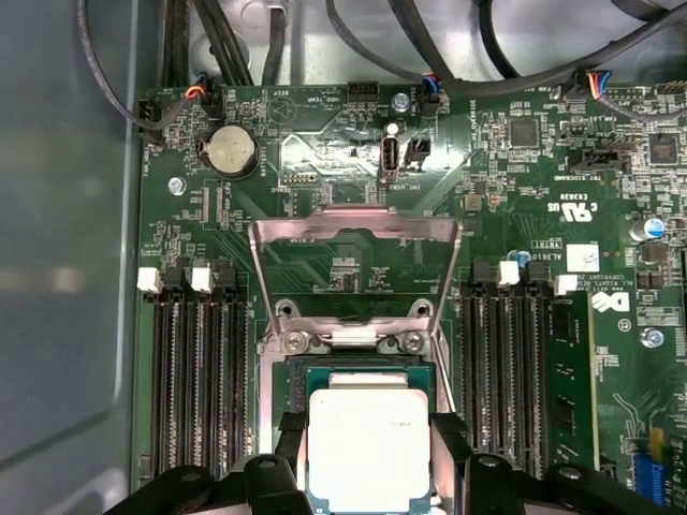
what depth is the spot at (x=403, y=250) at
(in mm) about 175 millimeters
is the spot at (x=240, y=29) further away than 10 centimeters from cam yep
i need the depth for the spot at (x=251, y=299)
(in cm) about 17.4 centimeters
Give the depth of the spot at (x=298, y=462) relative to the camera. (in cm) about 12.0 centimeters
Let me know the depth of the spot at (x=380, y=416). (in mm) about 147 millimeters
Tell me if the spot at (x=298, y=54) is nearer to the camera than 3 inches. nope
